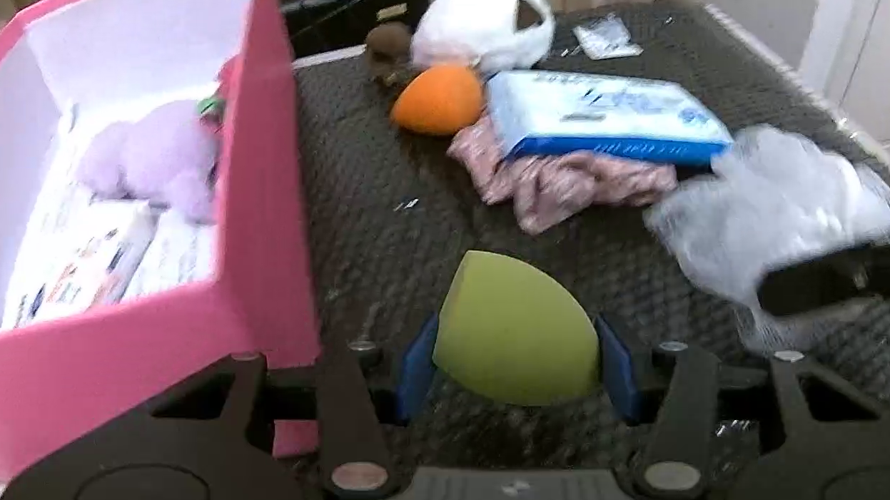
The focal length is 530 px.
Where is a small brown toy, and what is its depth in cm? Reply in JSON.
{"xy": [387, 42], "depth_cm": 32.6}
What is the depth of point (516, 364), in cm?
13.2
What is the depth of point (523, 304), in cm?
13.6
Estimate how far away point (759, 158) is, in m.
0.177
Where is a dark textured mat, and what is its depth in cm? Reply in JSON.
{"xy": [391, 214], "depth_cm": 26.2}
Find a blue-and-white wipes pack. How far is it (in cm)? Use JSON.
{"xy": [605, 110], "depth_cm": 26.0}
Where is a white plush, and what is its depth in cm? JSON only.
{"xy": [479, 25], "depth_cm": 29.0}
